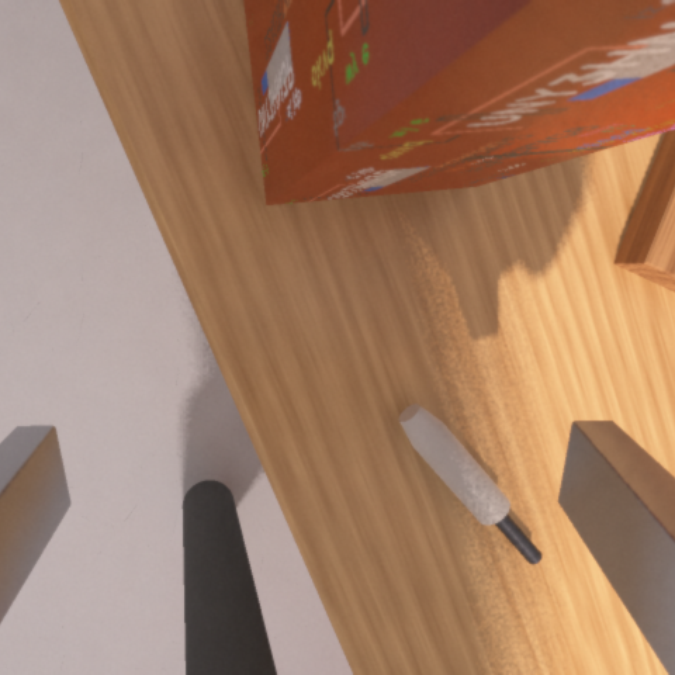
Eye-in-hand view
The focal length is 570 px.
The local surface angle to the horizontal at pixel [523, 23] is 90 deg.
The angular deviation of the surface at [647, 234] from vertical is 1 deg.
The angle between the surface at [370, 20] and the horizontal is 90 deg.
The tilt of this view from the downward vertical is 17 deg.
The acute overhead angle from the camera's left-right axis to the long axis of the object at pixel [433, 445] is 49 deg.
